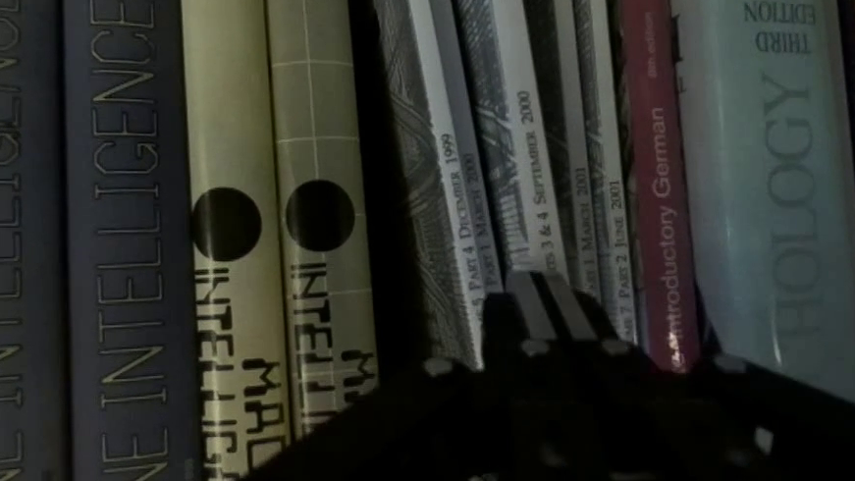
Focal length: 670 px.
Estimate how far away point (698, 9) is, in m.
0.187
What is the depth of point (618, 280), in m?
0.186
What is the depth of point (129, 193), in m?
0.206
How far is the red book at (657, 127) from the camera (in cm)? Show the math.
Physical size ≈ 1.4 cm
Endpoints: (630, 130), (678, 126)
Size in the image = √((678 - 630)² + (130 - 126)²) = 48 px
Distance from the camera = focal length × physical size / size in the image = 670 × 1.4 / 48 = 19.5 cm
